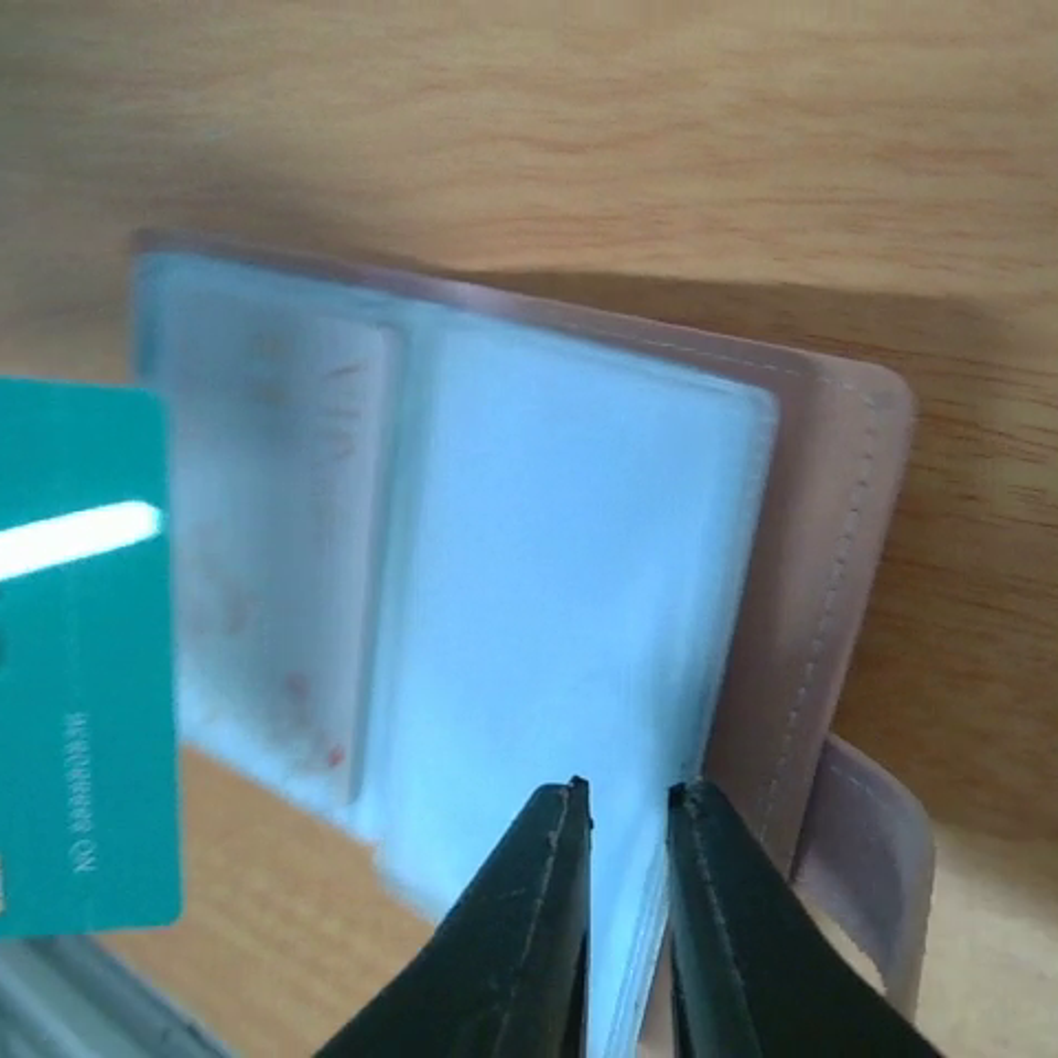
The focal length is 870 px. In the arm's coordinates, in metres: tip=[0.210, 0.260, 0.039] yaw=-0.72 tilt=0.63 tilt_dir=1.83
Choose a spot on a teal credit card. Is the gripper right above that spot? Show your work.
Teal credit card: pixel (47, 611)
Spot straight below the gripper: (709, 767)
Error right in the image: about -0.078 m
Error up in the image: about 0.019 m
Image right, in the arm's axes = (cos(yaw), sin(yaw)) = (cos(-0.72), sin(-0.72)) = (0.752, -0.659)
Image up, in the arm's axes = (-sin(yaw), cos(yaw)) = (0.659, 0.752)
Move = error right * image right + error up * image up = -0.078 * (0.752, -0.659) + 0.019 * (0.659, 0.752) = (-0.046, 0.066) m
Goal = tip + move = (0.210, 0.260) + (-0.046, 0.066) = (0.164, 0.326) m
Distance to move = sqrt((-0.046)^2 + 0.066^2) = 0.080 m
Lined up (within 0.02 m)? 0.080 >= 0.02, so no
